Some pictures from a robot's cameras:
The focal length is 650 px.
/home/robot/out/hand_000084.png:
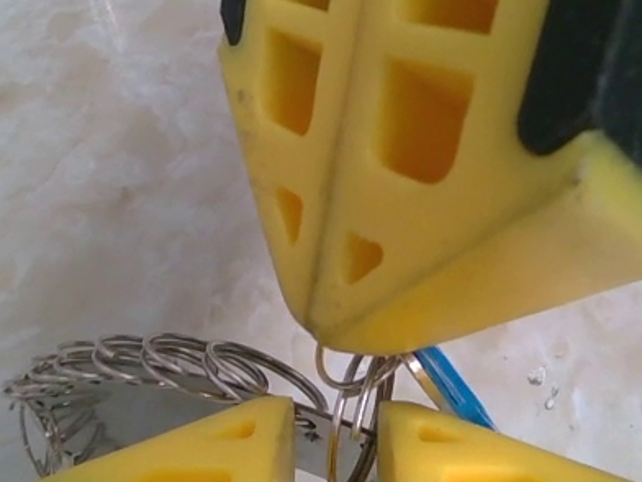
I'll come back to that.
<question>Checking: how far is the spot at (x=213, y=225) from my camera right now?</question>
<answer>Approx. 320mm</answer>
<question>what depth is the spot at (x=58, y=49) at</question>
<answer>Approx. 420mm</answer>
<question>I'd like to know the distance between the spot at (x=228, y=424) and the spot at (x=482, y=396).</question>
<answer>Approx. 194mm</answer>
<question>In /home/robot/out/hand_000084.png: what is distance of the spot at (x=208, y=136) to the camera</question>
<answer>Approx. 360mm</answer>
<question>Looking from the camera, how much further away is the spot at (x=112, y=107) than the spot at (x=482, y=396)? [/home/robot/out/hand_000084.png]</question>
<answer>Approx. 122mm</answer>
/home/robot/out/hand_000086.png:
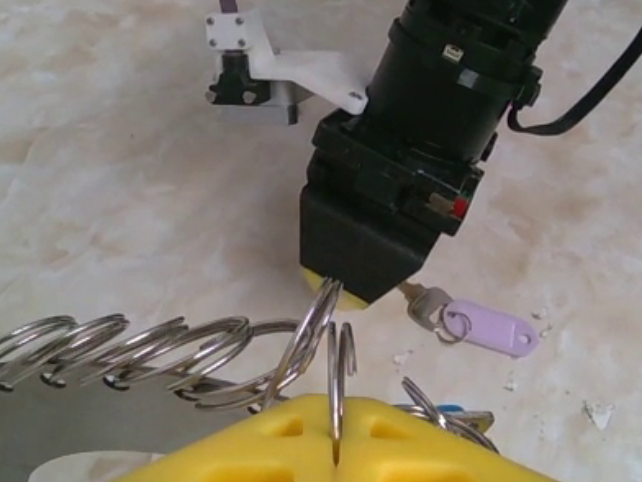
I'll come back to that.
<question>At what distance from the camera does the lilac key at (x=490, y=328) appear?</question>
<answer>Approx. 334mm</answer>
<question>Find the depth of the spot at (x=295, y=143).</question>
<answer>Approx. 403mm</answer>
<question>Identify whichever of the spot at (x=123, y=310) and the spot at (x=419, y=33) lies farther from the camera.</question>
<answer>The spot at (x=123, y=310)</answer>
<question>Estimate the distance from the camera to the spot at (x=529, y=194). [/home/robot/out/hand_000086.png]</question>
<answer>Approx. 394mm</answer>
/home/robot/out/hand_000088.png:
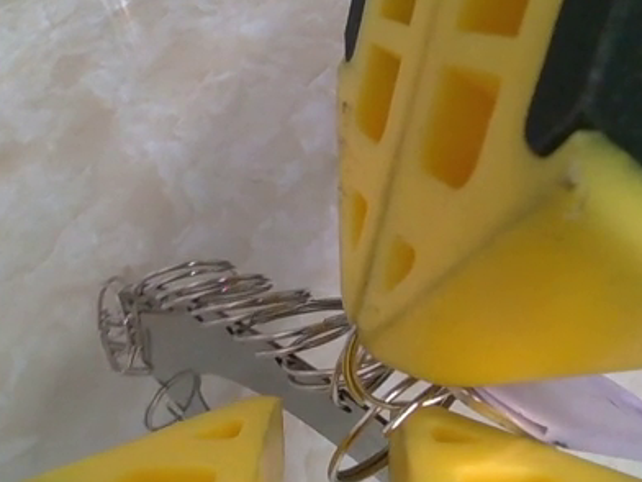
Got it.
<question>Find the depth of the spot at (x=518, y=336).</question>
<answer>Approx. 61mm</answer>
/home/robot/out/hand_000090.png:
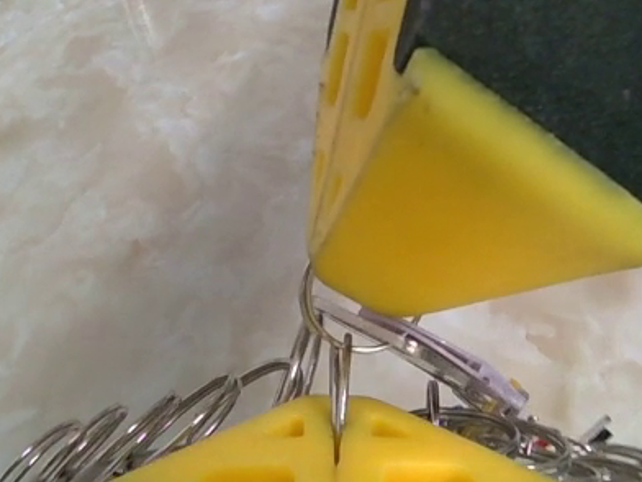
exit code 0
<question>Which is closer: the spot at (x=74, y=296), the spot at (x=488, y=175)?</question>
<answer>The spot at (x=488, y=175)</answer>
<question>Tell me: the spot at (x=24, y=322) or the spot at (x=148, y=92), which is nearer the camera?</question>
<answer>The spot at (x=24, y=322)</answer>
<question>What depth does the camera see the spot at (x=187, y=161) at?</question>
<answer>Approx. 337mm</answer>
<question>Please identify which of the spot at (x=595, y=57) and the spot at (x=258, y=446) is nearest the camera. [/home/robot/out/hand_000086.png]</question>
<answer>The spot at (x=258, y=446)</answer>
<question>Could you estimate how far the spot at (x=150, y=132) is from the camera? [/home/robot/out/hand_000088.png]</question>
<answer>Approx. 371mm</answer>
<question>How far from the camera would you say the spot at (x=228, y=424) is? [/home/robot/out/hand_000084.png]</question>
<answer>Approx. 84mm</answer>
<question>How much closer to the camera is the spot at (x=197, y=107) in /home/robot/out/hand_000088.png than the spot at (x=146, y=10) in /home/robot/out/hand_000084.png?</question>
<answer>63mm</answer>
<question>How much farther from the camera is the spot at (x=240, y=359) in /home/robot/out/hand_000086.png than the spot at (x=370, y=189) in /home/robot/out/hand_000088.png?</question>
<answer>242mm</answer>
